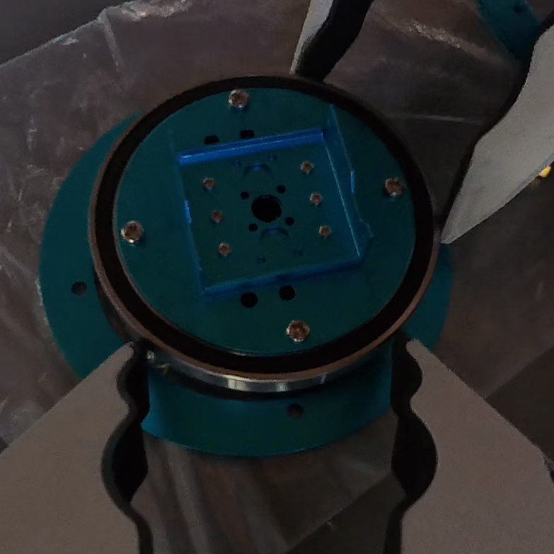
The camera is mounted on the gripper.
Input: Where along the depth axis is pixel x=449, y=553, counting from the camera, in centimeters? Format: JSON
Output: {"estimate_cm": 7.1}
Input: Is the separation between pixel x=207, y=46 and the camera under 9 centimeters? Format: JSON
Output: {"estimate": false}
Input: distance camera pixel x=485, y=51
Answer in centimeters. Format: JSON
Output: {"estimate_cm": 21.7}
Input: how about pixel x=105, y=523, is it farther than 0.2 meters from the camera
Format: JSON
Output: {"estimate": false}
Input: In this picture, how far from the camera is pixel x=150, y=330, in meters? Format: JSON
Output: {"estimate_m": 0.143}
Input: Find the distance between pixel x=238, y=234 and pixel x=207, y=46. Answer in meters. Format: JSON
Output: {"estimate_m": 0.086}
